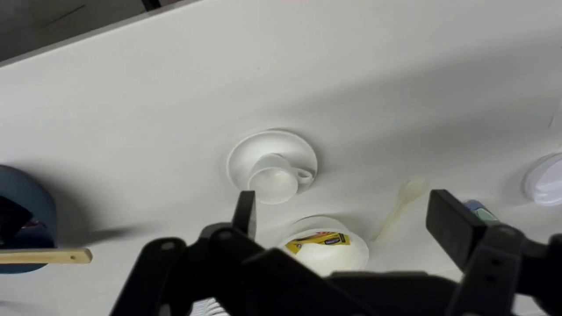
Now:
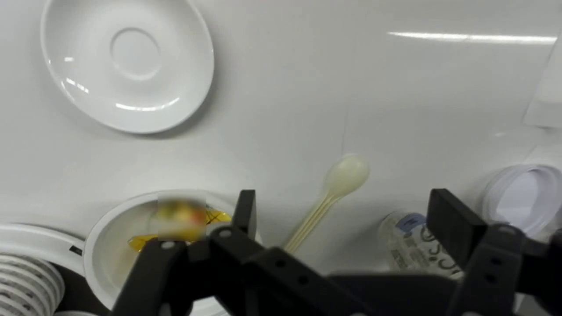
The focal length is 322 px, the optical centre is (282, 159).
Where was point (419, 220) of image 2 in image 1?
[471, 210]
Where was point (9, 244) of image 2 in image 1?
hidden
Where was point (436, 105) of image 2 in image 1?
[472, 136]
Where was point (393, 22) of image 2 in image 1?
[429, 101]
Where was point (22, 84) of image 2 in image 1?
[217, 189]
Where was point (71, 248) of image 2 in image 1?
hidden
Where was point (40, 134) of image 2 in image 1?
[229, 208]
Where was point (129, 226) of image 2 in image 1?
[286, 244]
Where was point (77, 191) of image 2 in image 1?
hidden
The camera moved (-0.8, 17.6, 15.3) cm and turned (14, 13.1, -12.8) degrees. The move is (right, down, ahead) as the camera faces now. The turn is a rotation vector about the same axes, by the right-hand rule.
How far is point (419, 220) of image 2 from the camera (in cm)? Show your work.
Same point in image 1: (471, 210)
Lens distortion: small
With the camera's turn undone = (471, 210) rotated by (-14, -13.1, 12.8) degrees = (370, 319)
Disparity in y = 319 - 220 = 99 px
Pixels from centre = 319 - 159 = 160 px
Depth = (focal length * move down - pixels from centre * move ahead) / disparity = (322 * 17.6 - 160 * 15.3) / 99 = (5667.2 - 2448) / 99 = 3219.2 / 99 = 32.5 cm
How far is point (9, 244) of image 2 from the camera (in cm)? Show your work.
Same point in image 1: hidden, so can't triangulate
Depth by eye: about 28.1 cm
